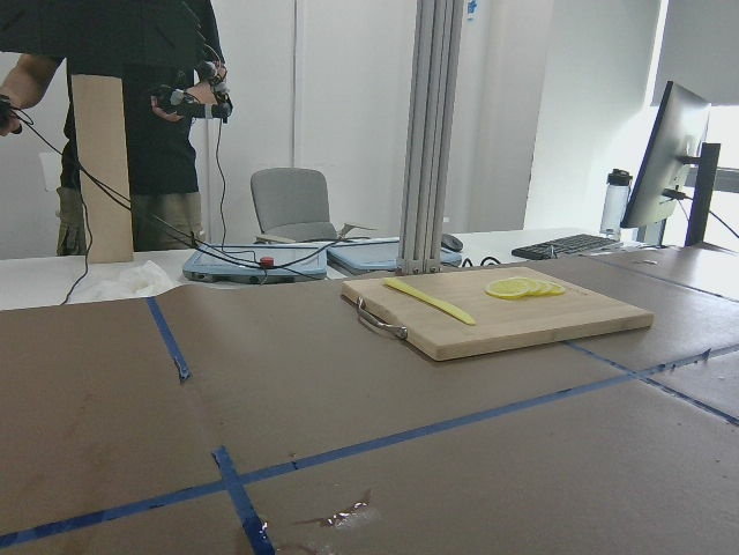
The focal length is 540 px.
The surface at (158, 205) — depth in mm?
1552

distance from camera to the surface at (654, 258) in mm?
1078

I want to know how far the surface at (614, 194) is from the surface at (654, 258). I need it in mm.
740

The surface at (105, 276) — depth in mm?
1094

